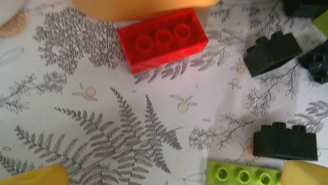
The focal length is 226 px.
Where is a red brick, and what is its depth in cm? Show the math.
Pixel: (163, 39)
Edges: (124, 52), (201, 26)
Apparent size = √((201 − 124)² + (52 − 26)²) = 81 px
True size ≈ 6.4 cm
Distance = focal length × true size / apparent size = 226 × 6.4 / 81 = 17.9 cm
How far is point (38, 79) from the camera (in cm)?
17.2
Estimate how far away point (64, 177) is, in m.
0.093
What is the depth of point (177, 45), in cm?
17.7
